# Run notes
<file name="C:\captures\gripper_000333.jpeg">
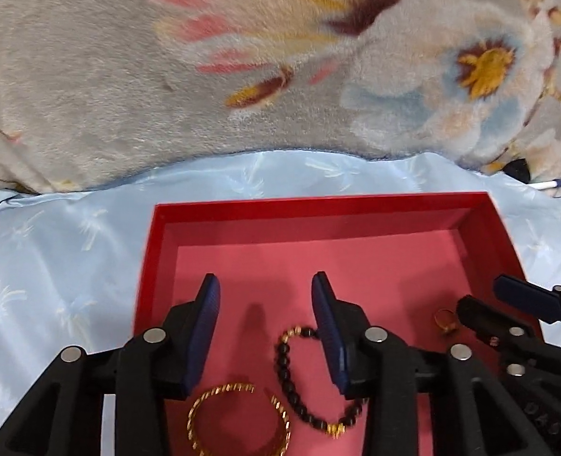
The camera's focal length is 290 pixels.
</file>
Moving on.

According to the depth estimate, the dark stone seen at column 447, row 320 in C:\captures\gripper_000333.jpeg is 17.8 centimeters from the camera.
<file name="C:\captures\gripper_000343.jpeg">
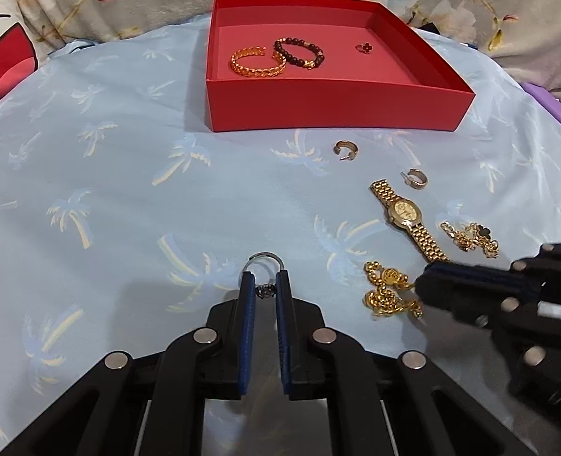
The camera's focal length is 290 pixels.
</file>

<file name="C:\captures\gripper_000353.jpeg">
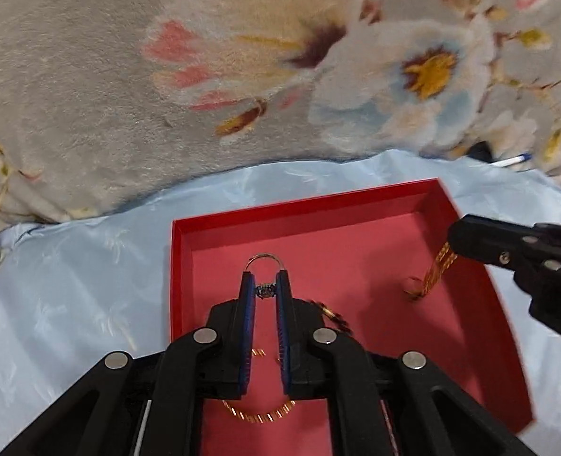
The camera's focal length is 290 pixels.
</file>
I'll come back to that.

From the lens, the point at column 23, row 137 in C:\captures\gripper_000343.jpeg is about 20.4 centimeters away.
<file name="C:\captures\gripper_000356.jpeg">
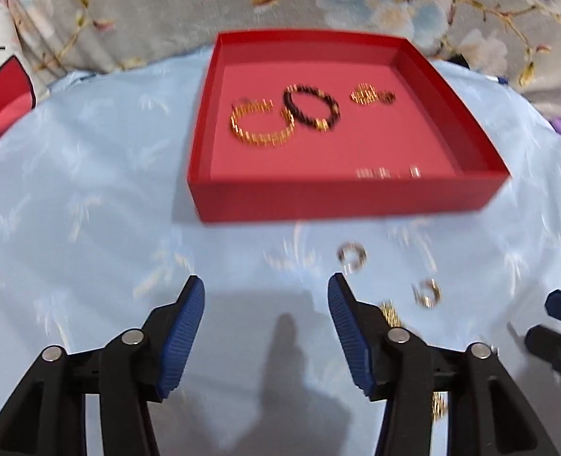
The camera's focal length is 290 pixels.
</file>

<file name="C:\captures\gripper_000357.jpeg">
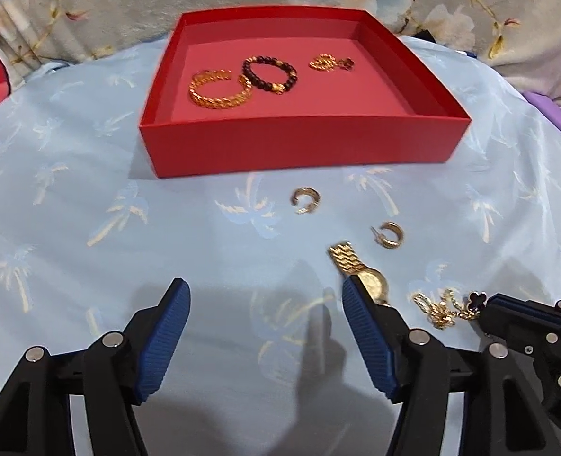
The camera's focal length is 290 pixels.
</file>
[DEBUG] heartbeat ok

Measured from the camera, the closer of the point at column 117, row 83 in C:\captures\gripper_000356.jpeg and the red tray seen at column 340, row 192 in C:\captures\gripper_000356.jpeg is the red tray seen at column 340, row 192 in C:\captures\gripper_000356.jpeg.
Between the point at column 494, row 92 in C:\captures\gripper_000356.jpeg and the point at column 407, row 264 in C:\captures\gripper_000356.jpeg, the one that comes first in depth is the point at column 407, row 264 in C:\captures\gripper_000356.jpeg.
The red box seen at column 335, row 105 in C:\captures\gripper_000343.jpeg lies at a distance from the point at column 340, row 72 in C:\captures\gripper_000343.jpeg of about 10.4 centimeters.
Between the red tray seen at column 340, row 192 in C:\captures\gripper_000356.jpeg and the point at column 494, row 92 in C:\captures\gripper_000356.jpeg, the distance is 38.0 centimeters.
